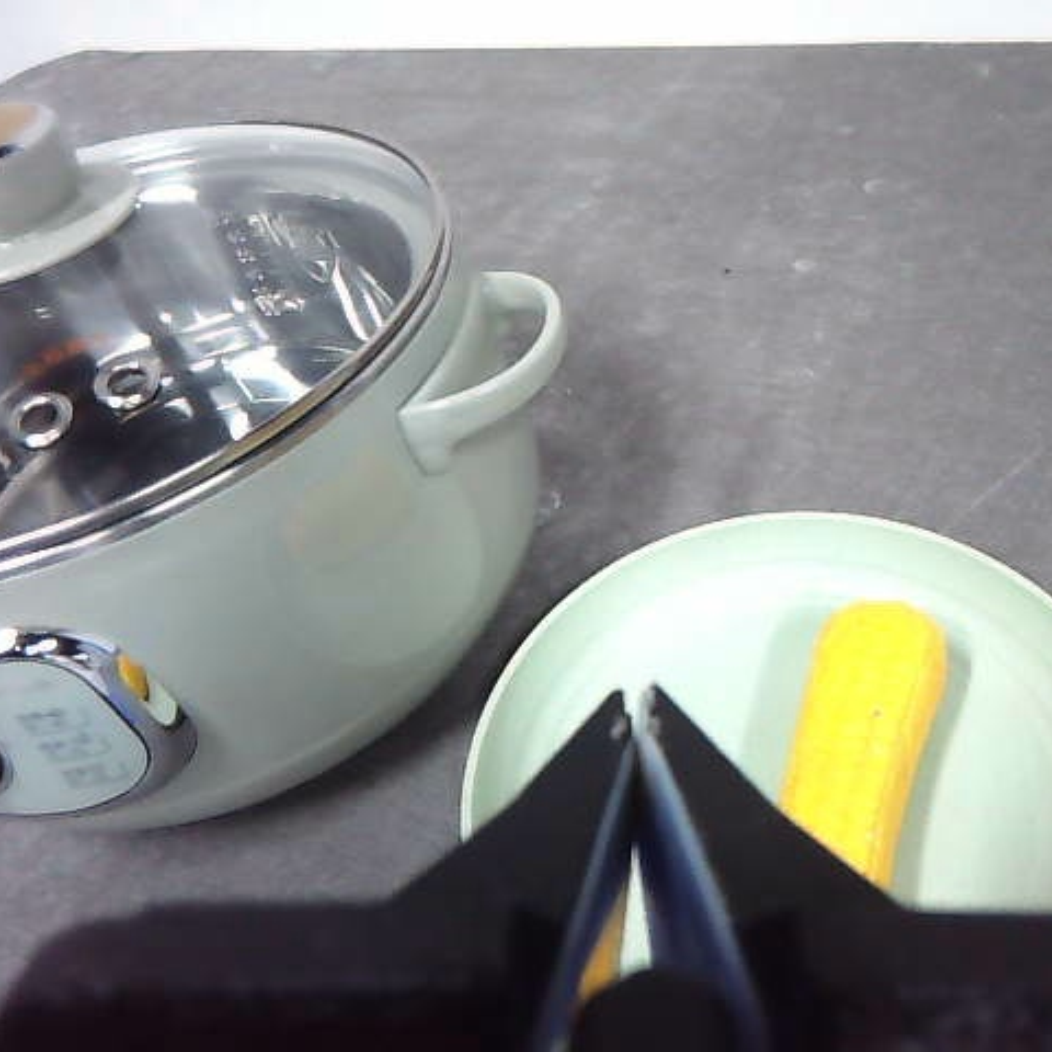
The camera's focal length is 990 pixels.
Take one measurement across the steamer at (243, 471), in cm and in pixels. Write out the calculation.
Actual size ≈ 24.3 cm
Edge pixels: (243, 123), (243, 805)
Apparent size = 805 - 123 = 682 px
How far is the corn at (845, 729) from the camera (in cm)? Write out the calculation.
Actual size ≈ 3.6 cm
Edge pixels: (799, 716), (923, 752)
Apparent size = √((923 - 799)² + (752 - 716)²) = 129 px
Depth = focal length × actual size / apparent size = 990 × 3.6 / 129 = 27.6 cm
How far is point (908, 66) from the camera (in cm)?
64.1
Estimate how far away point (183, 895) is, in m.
0.315
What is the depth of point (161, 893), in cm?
31.7
